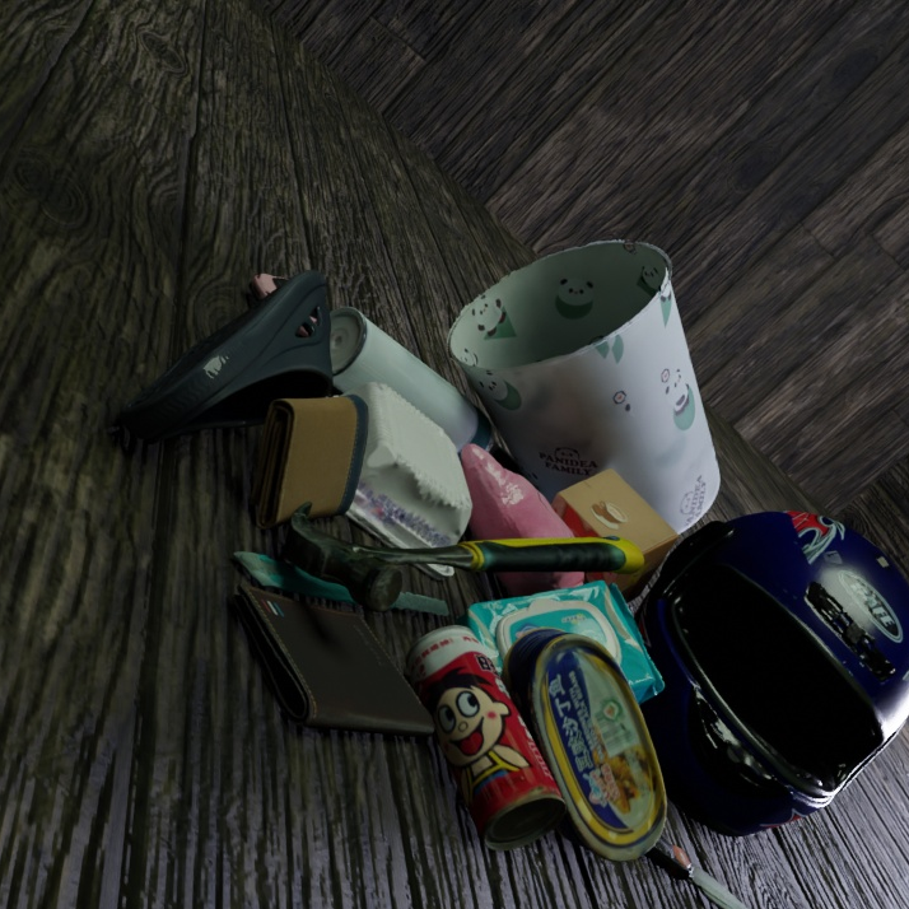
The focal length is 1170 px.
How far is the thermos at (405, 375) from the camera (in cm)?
107.9
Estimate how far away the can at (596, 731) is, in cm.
73.8
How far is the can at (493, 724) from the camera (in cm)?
71.4
